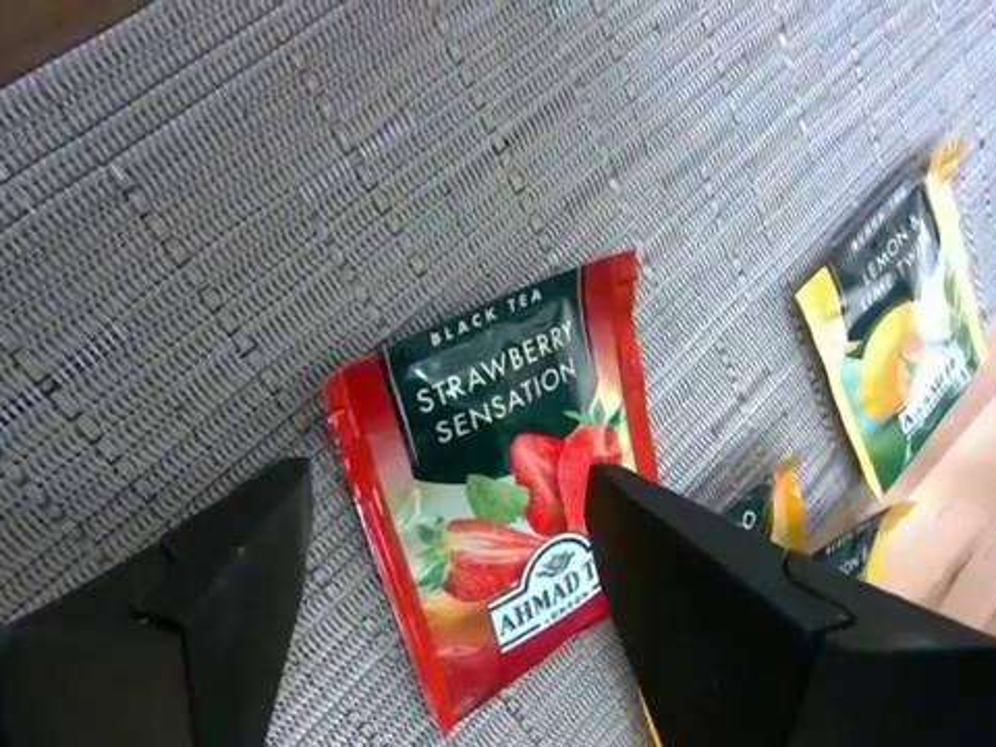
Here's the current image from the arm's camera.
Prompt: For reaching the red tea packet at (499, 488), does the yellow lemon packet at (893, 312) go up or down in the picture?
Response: down

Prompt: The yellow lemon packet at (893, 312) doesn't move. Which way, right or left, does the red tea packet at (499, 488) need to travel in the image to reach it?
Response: right

